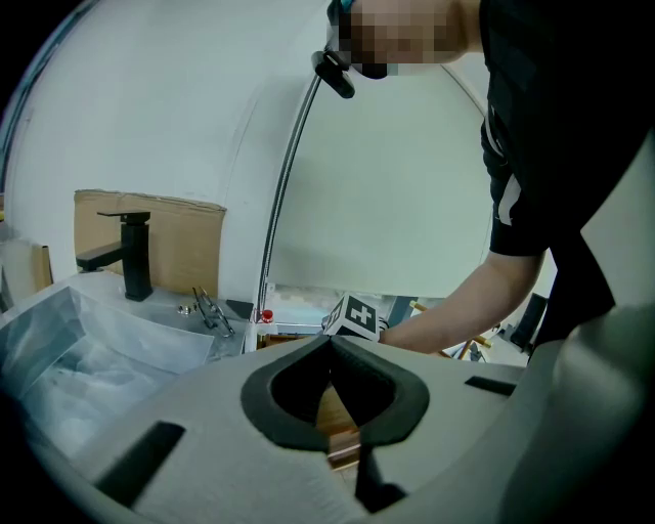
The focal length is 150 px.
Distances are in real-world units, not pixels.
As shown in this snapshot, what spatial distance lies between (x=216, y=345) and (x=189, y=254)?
0.703ft

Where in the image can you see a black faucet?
(127, 250)

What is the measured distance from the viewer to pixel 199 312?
0.786 ft

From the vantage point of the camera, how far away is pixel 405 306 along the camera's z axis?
95.9cm

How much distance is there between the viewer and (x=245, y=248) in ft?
1.081

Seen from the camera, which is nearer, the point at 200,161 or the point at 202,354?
the point at 202,354

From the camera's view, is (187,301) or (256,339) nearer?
(187,301)

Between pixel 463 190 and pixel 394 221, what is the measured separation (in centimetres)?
73.0

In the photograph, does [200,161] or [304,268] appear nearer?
[200,161]

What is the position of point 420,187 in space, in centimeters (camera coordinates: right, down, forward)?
(49.1, -38.7, 70.1)

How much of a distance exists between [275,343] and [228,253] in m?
0.281

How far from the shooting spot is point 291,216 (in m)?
0.547

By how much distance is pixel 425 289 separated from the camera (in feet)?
2.977

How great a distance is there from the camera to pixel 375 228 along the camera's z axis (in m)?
0.671

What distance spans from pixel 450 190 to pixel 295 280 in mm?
1080

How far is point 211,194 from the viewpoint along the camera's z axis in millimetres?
275

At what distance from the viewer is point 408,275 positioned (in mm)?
819

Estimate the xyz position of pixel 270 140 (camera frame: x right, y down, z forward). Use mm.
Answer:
(-125, -268, 282)
